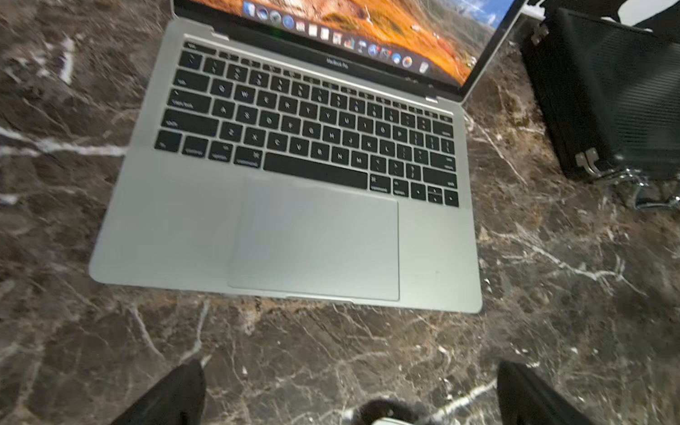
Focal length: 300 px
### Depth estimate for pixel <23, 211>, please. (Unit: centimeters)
20.3 centimeters.

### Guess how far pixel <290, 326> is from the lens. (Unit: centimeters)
23.2 centimeters.

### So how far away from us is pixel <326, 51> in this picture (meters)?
0.302 meters.

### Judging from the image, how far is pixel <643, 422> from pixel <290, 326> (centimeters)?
37.2 centimeters.

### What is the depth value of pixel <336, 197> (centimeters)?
26.6 centimeters.

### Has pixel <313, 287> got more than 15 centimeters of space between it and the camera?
Yes.

